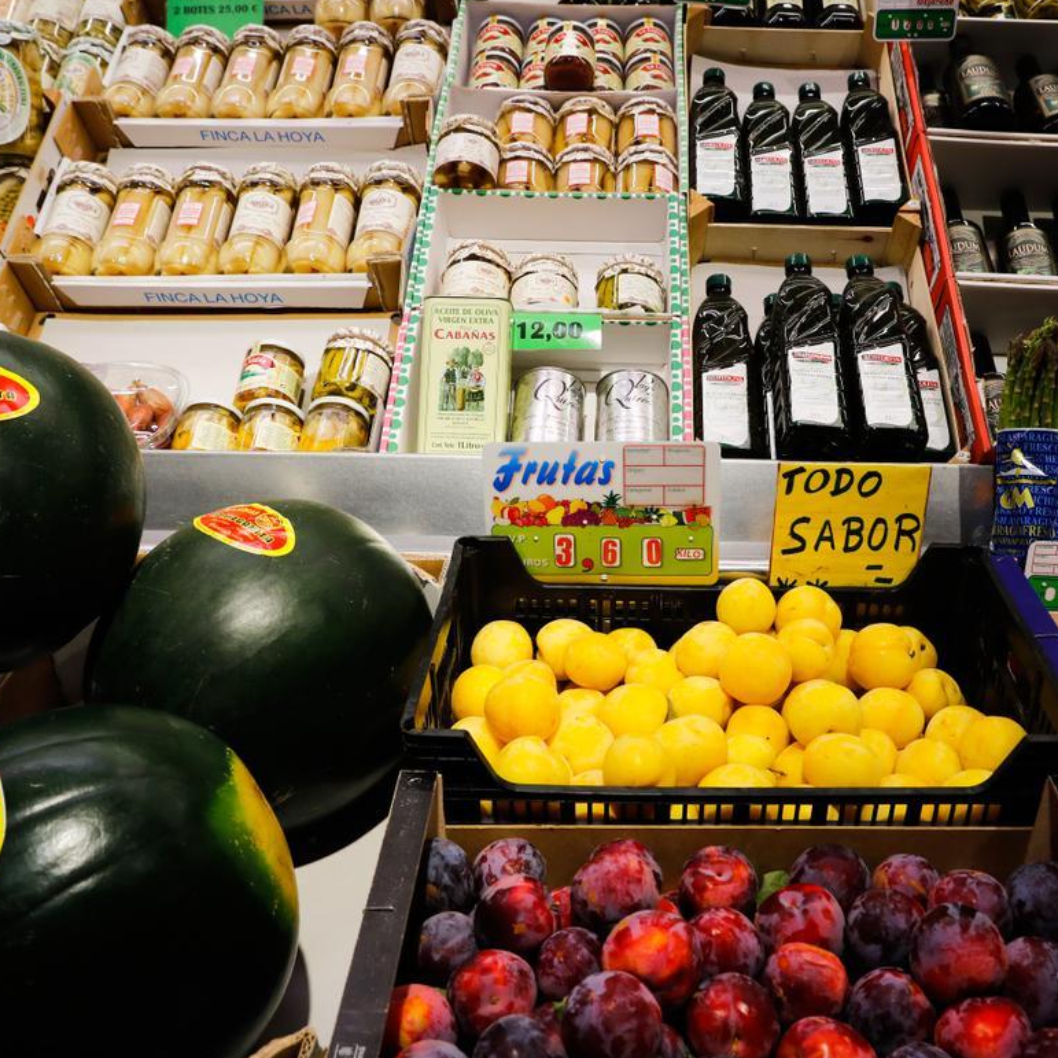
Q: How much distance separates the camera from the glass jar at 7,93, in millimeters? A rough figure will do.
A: 1205
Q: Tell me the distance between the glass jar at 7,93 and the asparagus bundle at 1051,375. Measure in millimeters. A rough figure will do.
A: 1129
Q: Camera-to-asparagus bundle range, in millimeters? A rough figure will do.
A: 876
